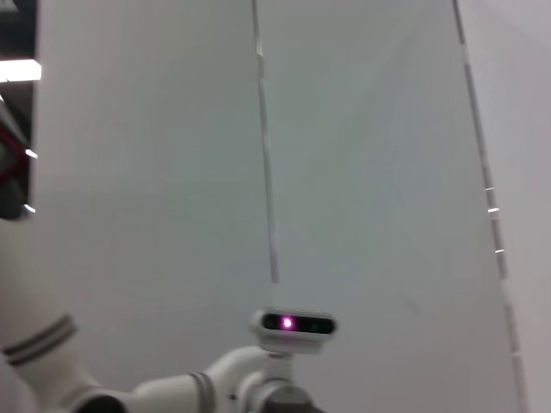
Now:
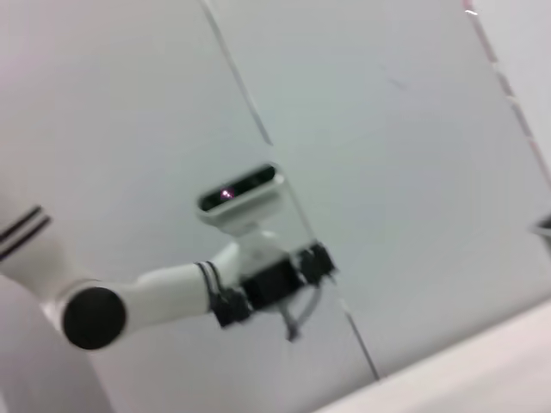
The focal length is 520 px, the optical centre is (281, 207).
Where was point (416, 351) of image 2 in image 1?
out of view
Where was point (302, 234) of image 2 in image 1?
out of view
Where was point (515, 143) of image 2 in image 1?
[505, 400]
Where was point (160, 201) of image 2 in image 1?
[149, 338]
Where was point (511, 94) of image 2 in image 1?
[517, 349]
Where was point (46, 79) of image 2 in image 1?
[95, 193]
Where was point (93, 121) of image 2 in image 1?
[120, 243]
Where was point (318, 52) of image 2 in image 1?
[343, 248]
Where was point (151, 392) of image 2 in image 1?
out of view
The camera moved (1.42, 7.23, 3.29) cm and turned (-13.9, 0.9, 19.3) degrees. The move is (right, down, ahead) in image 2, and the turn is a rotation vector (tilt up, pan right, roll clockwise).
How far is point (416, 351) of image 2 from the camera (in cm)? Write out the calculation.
Same point in image 1: out of view, so can't triangulate
Depth by eye ≈ 82.5 cm
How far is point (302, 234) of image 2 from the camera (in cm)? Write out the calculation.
Same point in image 1: out of view, so can't triangulate
Depth by eye ≈ 81.1 cm
